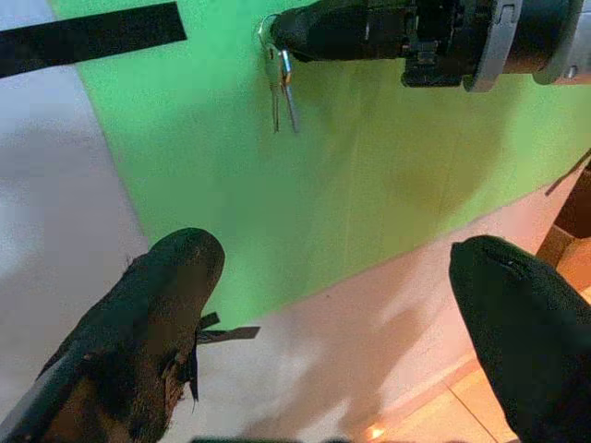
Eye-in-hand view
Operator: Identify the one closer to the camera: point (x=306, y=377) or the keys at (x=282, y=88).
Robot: That's the keys at (x=282, y=88).
